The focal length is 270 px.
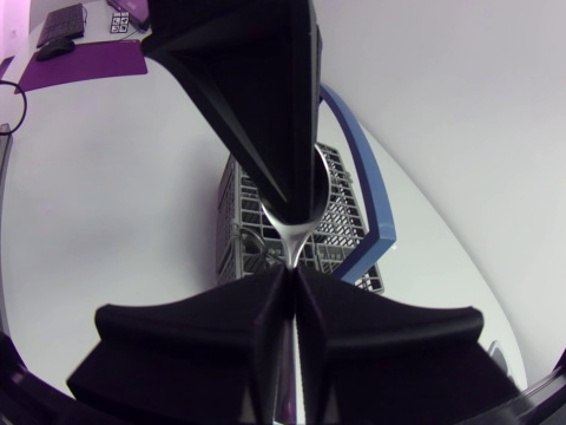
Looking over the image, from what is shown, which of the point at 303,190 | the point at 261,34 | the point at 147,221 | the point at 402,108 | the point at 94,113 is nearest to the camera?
the point at 261,34

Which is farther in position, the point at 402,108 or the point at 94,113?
the point at 402,108

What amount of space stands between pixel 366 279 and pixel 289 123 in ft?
0.686

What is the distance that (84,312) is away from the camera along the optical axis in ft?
0.722

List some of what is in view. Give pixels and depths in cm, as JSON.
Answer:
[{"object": "silver utensil", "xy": [294, 240], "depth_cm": 10.7}]

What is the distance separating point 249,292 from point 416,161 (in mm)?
725

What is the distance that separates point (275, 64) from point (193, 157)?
373 millimetres

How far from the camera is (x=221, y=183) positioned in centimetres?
37.0

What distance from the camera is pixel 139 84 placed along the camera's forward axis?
478 millimetres

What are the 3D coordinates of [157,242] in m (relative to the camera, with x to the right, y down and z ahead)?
(-0.158, 0.039, 0.310)

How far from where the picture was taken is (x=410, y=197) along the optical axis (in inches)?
24.55

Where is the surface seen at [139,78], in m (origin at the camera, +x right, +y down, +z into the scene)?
(-0.329, -0.298, 0.490)

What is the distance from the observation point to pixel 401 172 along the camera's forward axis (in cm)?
68.2

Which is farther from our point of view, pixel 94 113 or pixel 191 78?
pixel 94 113

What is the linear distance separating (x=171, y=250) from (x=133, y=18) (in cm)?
85.0

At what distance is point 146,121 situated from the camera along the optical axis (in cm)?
42.3

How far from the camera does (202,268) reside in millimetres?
316

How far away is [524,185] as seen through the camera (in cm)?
44.5
